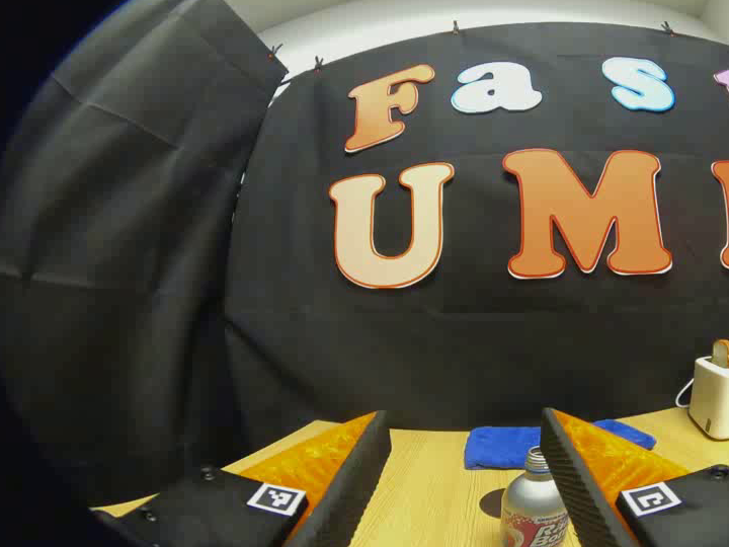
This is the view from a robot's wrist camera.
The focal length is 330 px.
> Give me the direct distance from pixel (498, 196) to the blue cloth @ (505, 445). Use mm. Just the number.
596
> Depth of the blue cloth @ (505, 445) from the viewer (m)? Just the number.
0.49
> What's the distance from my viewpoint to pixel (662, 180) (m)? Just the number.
0.48
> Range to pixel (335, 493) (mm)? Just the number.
79
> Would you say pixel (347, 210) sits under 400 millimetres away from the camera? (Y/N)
N
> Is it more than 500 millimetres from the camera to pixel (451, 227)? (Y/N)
Y
